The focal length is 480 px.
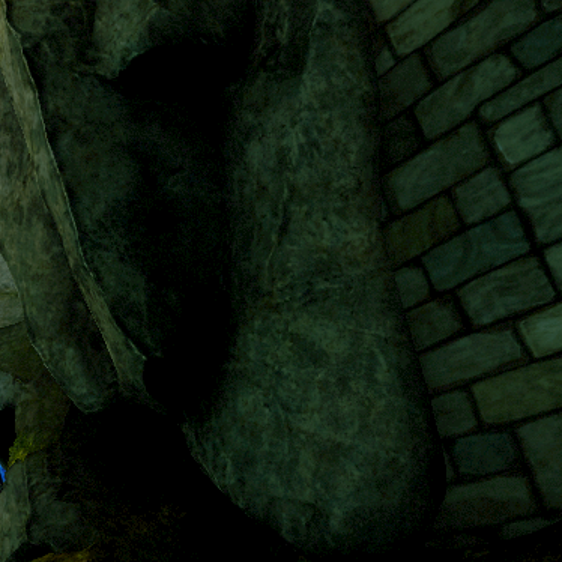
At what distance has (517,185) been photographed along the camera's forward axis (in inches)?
165

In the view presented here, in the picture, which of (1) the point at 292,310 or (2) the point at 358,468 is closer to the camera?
(2) the point at 358,468

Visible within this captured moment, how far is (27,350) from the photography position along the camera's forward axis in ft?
28.2

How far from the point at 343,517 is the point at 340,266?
256 cm

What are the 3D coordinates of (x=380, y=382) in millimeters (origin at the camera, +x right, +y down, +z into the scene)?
(1000, 1015, 4604)

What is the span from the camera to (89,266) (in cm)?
512

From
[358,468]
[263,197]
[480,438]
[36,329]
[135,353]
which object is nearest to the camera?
[480,438]

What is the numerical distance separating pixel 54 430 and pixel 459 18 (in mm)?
7407

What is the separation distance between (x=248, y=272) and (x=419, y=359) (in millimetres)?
2062

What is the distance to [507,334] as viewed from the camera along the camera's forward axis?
411 centimetres

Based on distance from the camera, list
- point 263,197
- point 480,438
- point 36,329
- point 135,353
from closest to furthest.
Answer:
point 480,438 → point 135,353 → point 263,197 → point 36,329

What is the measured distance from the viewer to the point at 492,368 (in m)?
4.16

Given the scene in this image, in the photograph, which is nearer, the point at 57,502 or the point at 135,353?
the point at 135,353

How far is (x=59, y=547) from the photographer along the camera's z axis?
20.4ft

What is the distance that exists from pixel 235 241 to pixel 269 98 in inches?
61.1

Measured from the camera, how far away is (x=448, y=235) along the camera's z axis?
177 inches

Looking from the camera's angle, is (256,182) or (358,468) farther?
(256,182)

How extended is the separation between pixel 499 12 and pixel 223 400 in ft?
14.9

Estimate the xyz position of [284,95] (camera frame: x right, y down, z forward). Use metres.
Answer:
(0.07, -1.89, 5.38)

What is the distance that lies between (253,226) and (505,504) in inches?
148

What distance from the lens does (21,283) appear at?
659cm

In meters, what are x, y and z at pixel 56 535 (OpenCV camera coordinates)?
(-3.02, 3.45, 6.32)

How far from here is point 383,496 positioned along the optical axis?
4428 mm
